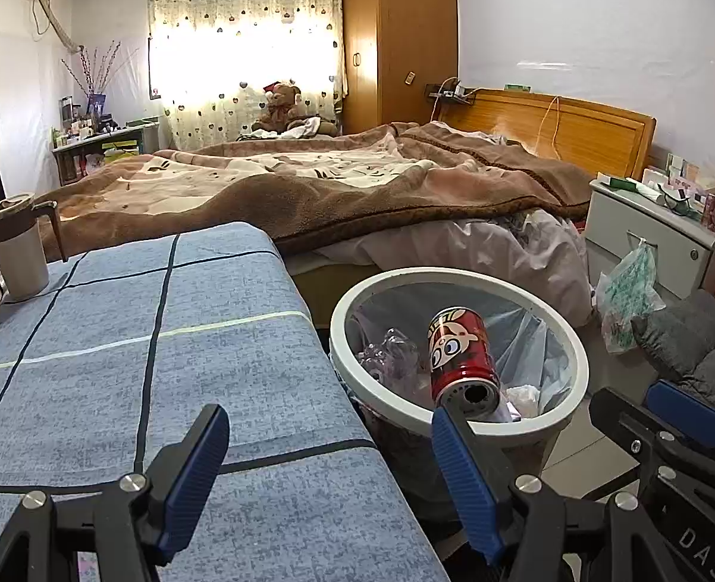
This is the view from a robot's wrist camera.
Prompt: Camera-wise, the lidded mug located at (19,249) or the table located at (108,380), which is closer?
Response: The table

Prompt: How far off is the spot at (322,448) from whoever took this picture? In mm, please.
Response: Approx. 208 millimetres

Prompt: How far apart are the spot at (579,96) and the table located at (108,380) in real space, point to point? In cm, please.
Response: Approx. 178.6 centimetres

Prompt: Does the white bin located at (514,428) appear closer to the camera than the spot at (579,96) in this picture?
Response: Yes

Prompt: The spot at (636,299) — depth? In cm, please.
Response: Approx. 67.9 centimetres

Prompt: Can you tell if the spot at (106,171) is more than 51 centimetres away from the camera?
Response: Yes

